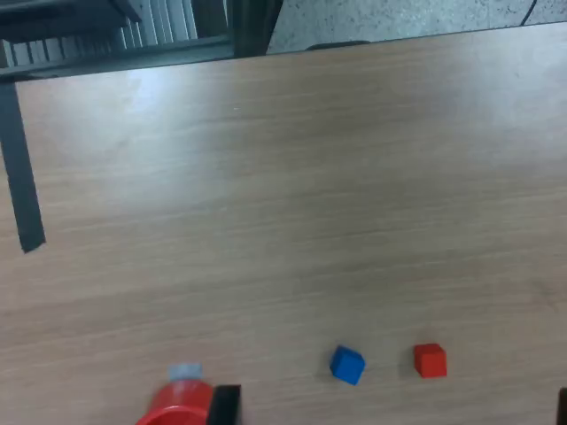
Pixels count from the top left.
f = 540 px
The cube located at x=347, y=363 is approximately 31 millimetres in width.
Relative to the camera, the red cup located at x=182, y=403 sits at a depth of 487 millimetres.
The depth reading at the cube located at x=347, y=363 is 538 millimetres.
